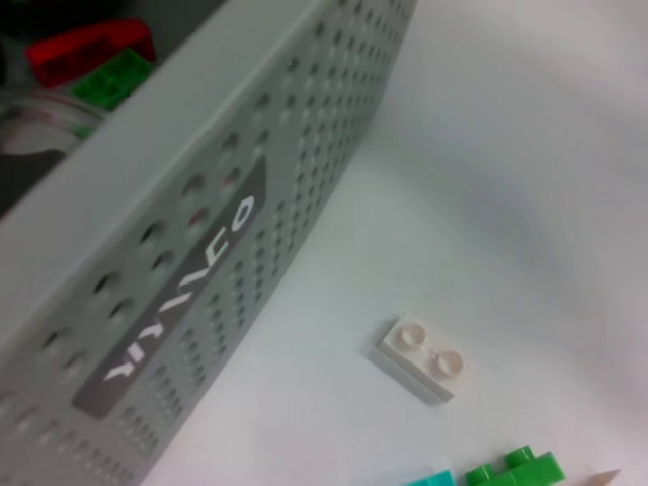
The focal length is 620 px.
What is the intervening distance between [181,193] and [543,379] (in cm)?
17.9

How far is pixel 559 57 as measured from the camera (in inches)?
12.13

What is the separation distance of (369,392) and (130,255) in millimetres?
148

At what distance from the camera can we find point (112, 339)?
10.1cm

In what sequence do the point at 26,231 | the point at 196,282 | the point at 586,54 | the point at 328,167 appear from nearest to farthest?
1. the point at 26,231
2. the point at 196,282
3. the point at 328,167
4. the point at 586,54

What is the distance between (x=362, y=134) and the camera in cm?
25.3

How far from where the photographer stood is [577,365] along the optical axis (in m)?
0.232

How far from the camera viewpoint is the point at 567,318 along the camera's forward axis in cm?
24.0

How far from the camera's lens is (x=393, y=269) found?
0.790 ft

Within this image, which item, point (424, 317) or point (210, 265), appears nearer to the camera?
point (210, 265)

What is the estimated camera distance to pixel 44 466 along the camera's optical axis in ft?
0.343

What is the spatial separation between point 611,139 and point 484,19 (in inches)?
3.49

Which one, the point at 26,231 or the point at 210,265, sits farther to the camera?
the point at 210,265

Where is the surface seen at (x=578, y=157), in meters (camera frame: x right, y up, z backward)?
(0.116, 0.040, -0.276)

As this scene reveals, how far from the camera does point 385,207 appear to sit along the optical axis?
0.253 metres

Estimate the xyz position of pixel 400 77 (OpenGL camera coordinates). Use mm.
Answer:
(38, 79, -288)

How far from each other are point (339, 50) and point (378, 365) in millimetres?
123

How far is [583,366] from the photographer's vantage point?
0.761 ft

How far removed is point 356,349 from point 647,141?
0.564ft

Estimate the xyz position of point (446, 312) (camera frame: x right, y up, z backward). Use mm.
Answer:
(49, -25, -235)

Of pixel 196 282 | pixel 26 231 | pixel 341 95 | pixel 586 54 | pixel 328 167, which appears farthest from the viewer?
pixel 586 54

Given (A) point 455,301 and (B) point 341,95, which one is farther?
(A) point 455,301
